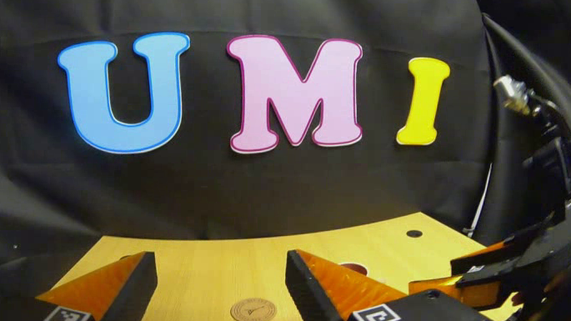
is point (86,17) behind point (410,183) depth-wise No.
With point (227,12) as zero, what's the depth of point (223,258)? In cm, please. About 12.9 centimetres.
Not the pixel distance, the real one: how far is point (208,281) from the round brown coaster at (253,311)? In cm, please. About 15.1 centimetres.
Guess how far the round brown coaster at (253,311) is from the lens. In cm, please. About 47.5 centimetres.
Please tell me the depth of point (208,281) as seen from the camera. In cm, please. About 56.3 centimetres.
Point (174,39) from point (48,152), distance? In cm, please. About 47.5 centimetres.
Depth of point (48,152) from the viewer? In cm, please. About 48.9 centimetres.
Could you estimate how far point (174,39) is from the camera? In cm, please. About 51.4 centimetres.
